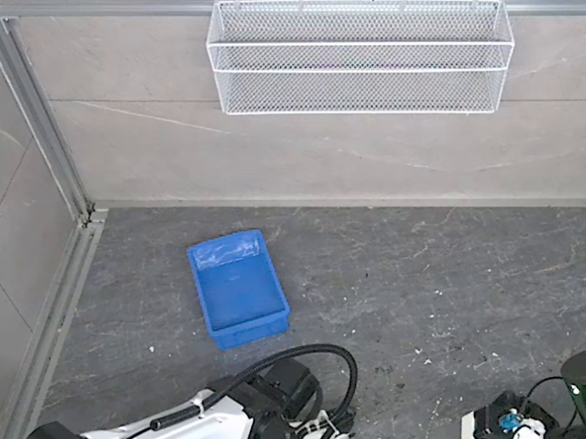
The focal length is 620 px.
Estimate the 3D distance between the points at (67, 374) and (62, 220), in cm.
36.8
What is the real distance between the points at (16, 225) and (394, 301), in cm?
64.7
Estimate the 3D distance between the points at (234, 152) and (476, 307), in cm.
53.7
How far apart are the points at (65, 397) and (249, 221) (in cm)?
45.2
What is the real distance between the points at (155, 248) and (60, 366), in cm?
27.0
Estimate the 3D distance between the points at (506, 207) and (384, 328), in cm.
38.2
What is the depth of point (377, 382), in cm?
98.6
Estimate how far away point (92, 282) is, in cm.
112.5
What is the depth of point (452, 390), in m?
0.983
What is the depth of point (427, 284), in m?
1.111
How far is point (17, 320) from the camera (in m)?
1.064
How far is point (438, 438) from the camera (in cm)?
92.5
